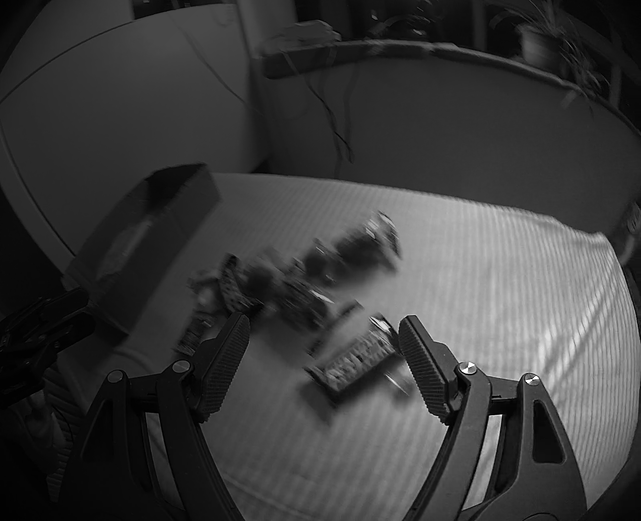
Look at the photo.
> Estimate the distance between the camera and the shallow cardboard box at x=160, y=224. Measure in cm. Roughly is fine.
25 centimetres
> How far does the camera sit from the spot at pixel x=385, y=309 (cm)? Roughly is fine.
21 centimetres
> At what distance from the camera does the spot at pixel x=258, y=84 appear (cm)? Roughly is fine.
56 centimetres
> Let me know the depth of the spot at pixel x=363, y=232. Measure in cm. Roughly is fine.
23 centimetres
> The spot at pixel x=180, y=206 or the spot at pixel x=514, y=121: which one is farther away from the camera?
The spot at pixel x=514, y=121
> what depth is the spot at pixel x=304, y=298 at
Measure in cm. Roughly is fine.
19 centimetres
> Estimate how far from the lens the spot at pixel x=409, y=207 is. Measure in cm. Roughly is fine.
29 centimetres
